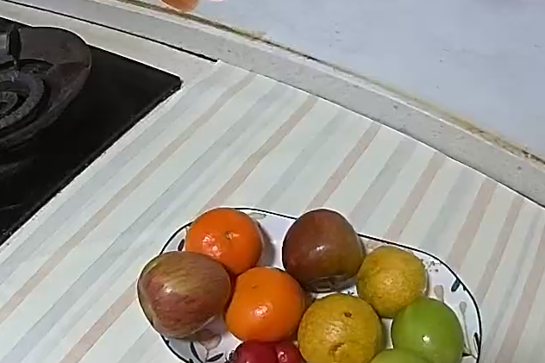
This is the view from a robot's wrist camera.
* **distance between the small orange at <265, 309> and the plate at <207, 351>:** 6 centimetres
* **breadth of the small orange at <265, 309>:** 6 centimetres
